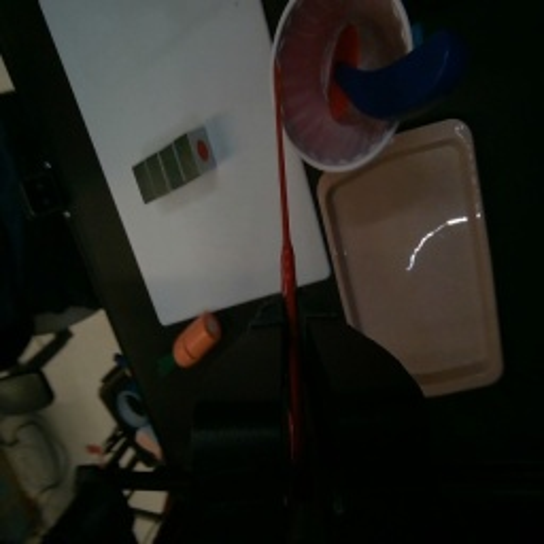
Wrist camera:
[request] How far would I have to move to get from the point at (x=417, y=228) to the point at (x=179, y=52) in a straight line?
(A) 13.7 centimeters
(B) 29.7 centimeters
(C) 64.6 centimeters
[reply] (B) 29.7 centimeters
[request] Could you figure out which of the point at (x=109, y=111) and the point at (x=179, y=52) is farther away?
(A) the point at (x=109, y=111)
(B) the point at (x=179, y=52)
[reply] (A) the point at (x=109, y=111)
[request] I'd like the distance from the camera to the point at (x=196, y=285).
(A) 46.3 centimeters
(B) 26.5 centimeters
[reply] (A) 46.3 centimeters
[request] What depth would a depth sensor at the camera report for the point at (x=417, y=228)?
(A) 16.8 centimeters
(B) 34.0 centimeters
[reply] (B) 34.0 centimeters
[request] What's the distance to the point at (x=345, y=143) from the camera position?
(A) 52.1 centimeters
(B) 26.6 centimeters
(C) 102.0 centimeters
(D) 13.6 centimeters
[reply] (B) 26.6 centimeters
